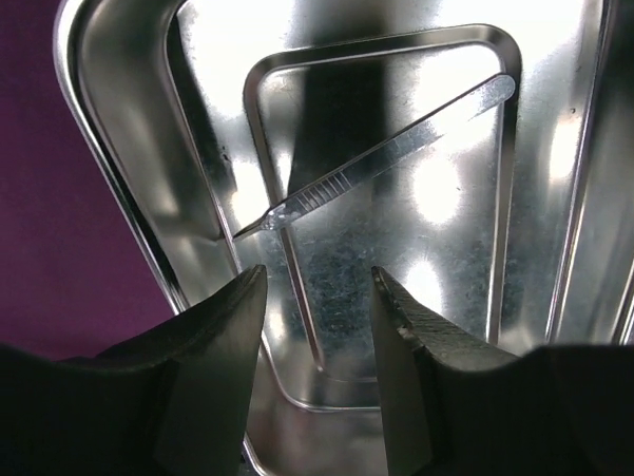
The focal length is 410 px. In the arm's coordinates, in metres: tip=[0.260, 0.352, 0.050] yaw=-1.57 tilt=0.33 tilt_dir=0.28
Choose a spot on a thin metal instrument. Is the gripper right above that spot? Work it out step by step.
Thin metal instrument: at (493, 92)
Going straight down, the gripper lands at: (326, 231)
Error right in the image ≈ 0.058 m
Error up in the image ≈ 0.060 m
Image right, in the arm's axes = (cos(yaw), sin(yaw)) = (cos(-1.57), sin(-1.57)) = (0.001, -1.000)
Image up, in the arm's axes = (-sin(yaw), cos(yaw)) = (1.000, 0.001)
Move = error right · image right + error up · image up = 0.058 · (0.001, -1.000) + 0.060 · (1.000, 0.001) = (0.060, -0.058) m
New position = tip + move = (0.260, 0.352) + (0.060, -0.058) = (0.320, 0.294) m
Distance to move = √(0.060² + (-0.058)²) = 0.083 m
Lined up (within 0.02 m)? 0.083 ≥ 0.02, so no
